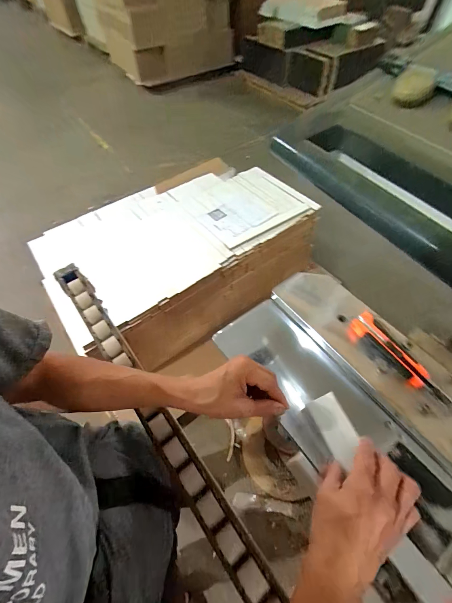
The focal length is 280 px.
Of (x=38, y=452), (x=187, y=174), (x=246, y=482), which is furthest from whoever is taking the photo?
(x=187, y=174)

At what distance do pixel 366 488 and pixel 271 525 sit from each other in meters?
1.008

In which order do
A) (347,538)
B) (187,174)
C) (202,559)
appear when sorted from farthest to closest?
(187,174)
(202,559)
(347,538)

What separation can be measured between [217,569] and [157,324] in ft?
2.873

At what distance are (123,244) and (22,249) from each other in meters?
0.757

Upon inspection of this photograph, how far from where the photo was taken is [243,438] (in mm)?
1214

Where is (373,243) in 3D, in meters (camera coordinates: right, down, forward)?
(1.010, -0.399, 1.916)

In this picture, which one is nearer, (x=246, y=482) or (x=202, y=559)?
(x=202, y=559)

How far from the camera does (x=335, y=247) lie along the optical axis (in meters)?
2.064

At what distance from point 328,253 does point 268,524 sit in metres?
1.713

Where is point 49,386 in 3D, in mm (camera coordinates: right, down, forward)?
(-221, 106, 352)

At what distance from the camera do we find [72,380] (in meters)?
0.359

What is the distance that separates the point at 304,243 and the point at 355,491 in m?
1.220

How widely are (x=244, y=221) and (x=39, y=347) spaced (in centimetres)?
99.0

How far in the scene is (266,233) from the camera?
1.147 metres

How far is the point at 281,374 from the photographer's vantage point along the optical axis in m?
0.778

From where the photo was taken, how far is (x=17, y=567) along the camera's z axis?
0.179 m

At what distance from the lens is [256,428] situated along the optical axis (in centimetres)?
121.7

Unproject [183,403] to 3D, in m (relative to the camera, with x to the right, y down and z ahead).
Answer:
(-0.055, 0.132, 0.362)

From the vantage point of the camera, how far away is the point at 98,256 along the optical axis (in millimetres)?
1445

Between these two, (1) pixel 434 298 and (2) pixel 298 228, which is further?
(1) pixel 434 298

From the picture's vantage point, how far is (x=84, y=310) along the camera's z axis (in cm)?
52.7
